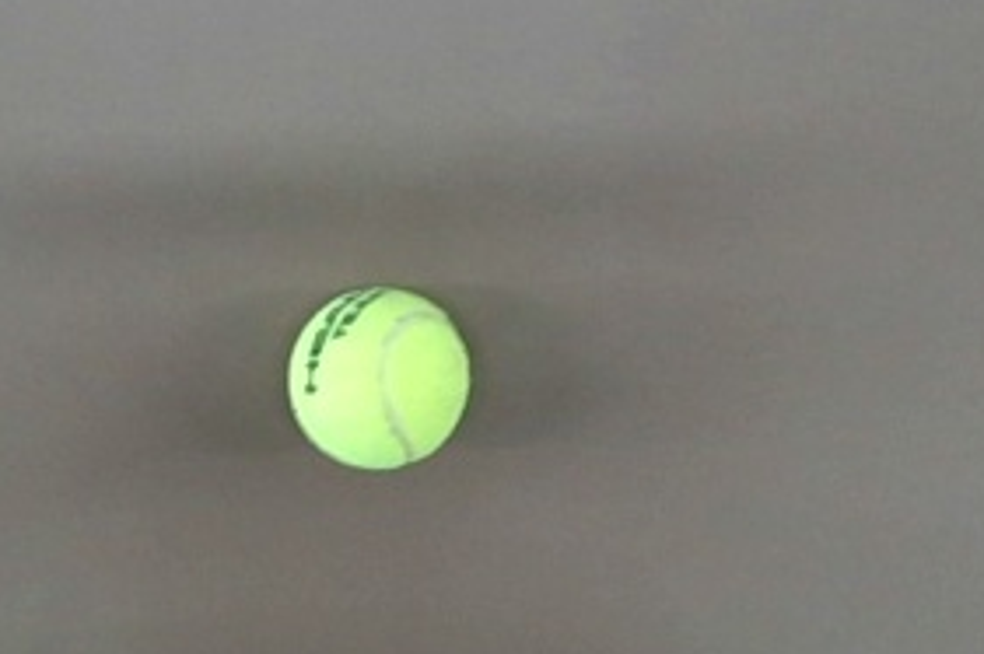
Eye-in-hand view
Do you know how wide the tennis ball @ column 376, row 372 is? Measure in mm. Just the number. 64
